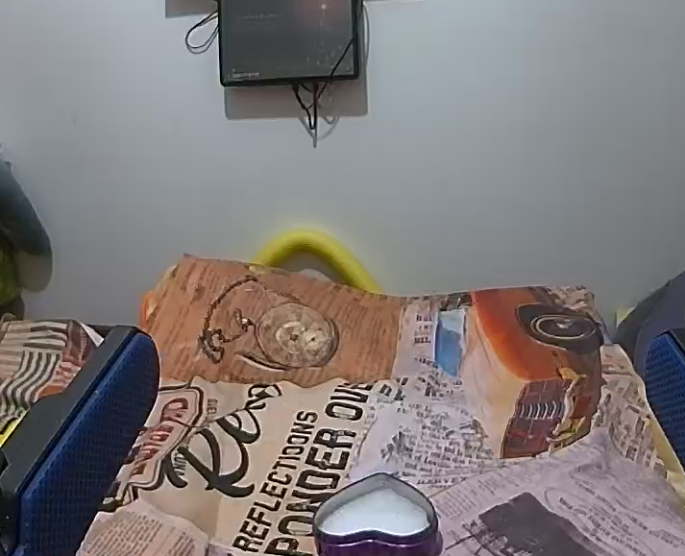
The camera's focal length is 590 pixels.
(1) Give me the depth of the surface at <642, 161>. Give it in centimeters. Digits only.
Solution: 156.4
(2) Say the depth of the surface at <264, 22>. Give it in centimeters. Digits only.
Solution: 149.0
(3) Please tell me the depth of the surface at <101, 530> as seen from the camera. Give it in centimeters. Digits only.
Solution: 43.1
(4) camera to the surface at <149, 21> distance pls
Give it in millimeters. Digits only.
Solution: 1594
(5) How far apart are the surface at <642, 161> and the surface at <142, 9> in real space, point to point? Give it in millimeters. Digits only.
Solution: 1571
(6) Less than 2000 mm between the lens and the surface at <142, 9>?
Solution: yes
